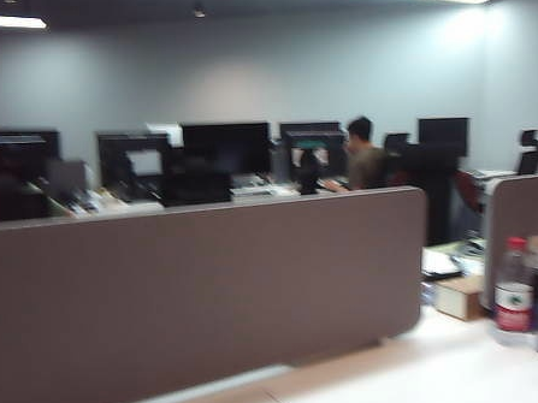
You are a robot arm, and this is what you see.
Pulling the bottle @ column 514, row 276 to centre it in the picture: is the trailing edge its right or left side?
Right
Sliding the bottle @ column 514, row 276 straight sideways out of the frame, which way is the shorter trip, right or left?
Right
